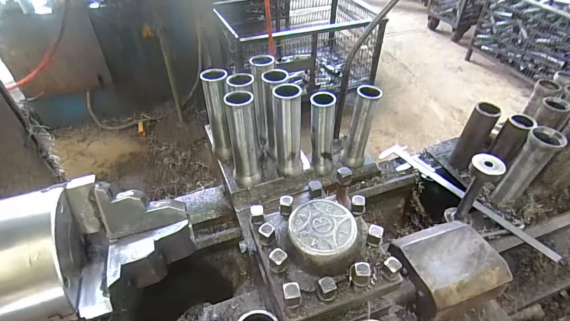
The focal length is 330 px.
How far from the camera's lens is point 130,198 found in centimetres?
45.9

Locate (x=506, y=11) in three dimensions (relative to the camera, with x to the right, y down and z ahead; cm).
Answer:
(155.2, -104.5, 230.5)

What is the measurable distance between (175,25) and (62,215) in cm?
181.1

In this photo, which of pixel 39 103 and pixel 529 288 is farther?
pixel 39 103

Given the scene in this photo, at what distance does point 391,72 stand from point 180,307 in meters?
2.450

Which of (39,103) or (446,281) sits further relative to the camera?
(39,103)

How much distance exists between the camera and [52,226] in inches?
15.29

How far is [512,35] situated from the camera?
2.324 meters

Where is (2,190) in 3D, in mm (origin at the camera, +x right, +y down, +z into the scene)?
(-537, 58, 626)

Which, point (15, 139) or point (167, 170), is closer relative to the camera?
point (15, 139)

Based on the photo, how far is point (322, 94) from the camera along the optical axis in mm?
654

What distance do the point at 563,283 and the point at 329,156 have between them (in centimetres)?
55.0

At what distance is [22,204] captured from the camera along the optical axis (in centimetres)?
40.3

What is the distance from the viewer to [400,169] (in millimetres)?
802

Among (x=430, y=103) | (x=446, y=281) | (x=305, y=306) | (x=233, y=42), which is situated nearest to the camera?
(x=305, y=306)

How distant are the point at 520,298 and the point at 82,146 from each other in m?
2.329

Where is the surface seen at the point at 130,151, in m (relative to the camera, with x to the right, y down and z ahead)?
(-0.991, -0.055, 2.112)

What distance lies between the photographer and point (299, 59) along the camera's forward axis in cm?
249.9

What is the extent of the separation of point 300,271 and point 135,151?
198.9cm

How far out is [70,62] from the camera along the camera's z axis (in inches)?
80.19

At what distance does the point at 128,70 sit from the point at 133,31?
0.322 metres

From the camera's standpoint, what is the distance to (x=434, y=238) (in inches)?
20.48

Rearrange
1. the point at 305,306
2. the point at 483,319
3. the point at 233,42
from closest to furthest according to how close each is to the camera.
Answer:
the point at 305,306 → the point at 483,319 → the point at 233,42
